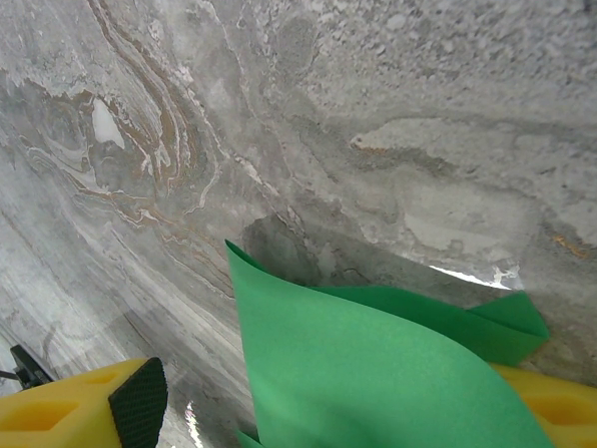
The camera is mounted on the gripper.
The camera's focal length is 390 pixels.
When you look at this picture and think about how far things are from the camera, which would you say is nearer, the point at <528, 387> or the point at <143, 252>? the point at <528, 387>
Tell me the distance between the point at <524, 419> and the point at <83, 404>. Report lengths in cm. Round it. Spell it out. seven centimetres
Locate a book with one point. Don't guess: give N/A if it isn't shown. N/A
